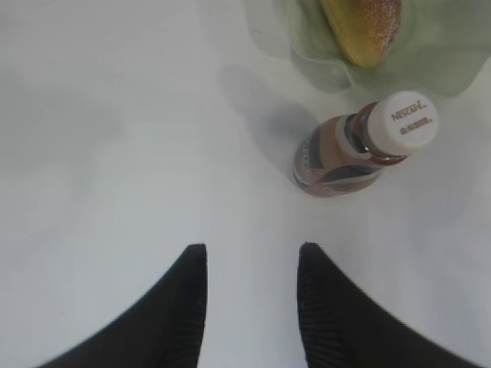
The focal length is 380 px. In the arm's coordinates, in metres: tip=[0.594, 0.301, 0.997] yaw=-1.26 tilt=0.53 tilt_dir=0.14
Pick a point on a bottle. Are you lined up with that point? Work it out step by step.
Bottle: at (347, 153)
Spot straight below the gripper: (223, 242)
Error right in the picture ≈ 0.072 m
Error up in the picture ≈ 0.061 m
Picture right, in the arm's axes = (cos(yaw), sin(yaw)) = (cos(-1.26), sin(-1.26)) = (0.306, -0.952)
Picture up, in the arm's axes = (-sin(yaw), cos(yaw)) = (0.952, 0.306)
Move = error right × picture right + error up × picture up = 0.072 × (0.306, -0.952) + 0.061 × (0.952, 0.306) = (0.080, -0.050) m
New position = tip + move = (0.594, 0.301) + (0.080, -0.050) = (0.674, 0.251) m
Distance to move = √(0.080² + (-0.050)²) = 0.094 m
Lined up (within 0.02 m)? 0.094 ≥ 0.02, so no
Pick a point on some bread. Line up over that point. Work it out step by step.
Bread: at (365, 26)
Spot straight below the gripper: (223, 242)
Error right in the picture ≈ 0.113 m
Error up in the picture ≈ 0.182 m
Picture right, in the arm's axes = (cos(yaw), sin(yaw)) = (cos(-1.26), sin(-1.26)) = (0.306, -0.952)
Picture up, in the arm's axes = (-sin(yaw), cos(yaw)) = (0.952, 0.306)
Move = error right × picture right + error up × picture up = 0.113 × (0.306, -0.952) + 0.182 × (0.952, 0.306) = (0.208, -0.052) m
New position = tip + move = (0.594, 0.301) + (0.208, -0.052) = (0.802, 0.249) m
Distance to move = √(0.208² + (-0.052)²) = 0.214 m
Lined up before moving (within 0.02 m)? 0.214 ≥ 0.02, so no
